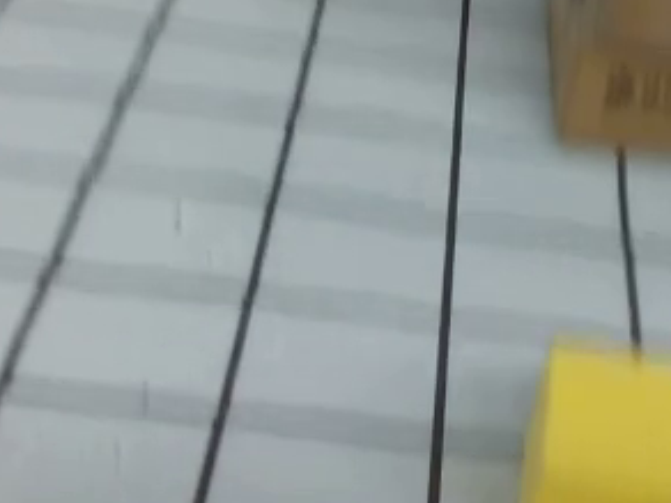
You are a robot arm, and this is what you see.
**Question:** how far away is the spot at pixel x=357, y=350 from the camera in this shot
**Answer:** 346mm

**Question:** how far away is the spot at pixel x=329, y=311 from the camera in this shot
**Answer:** 356mm

**Question:** how far away is the spot at pixel x=389, y=409 from the camera in this shot
**Answer:** 331mm

**Question:** how far away is the spot at pixel x=626, y=214 from the camera in this shot
**Answer:** 396mm

**Question:** how far away is the spot at pixel x=557, y=249 from the camera in this shot
**Answer:** 382mm

**Question:** how far away is the spot at pixel x=74, y=10 from the camera in this shot
**Answer:** 455mm

**Question:** How far back from the lens is the spot at pixel x=313, y=458?
**Answer:** 318mm

**Question:** Give the 3D distance separating the spot at pixel x=557, y=249 and the spot at pixel x=313, y=458.
**Answer:** 103mm

